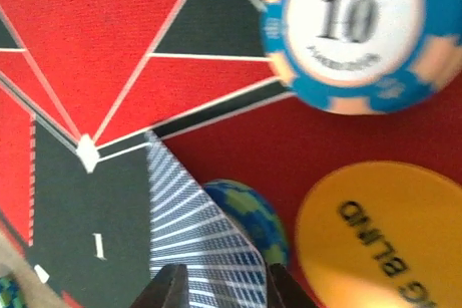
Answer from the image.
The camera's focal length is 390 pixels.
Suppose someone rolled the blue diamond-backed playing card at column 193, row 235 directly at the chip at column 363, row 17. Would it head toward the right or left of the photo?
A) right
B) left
A)
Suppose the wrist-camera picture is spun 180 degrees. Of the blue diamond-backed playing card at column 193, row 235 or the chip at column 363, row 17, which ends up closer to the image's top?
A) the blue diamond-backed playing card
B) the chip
A)
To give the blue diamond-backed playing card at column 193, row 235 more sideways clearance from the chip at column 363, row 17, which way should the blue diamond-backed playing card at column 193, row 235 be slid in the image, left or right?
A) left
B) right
A)
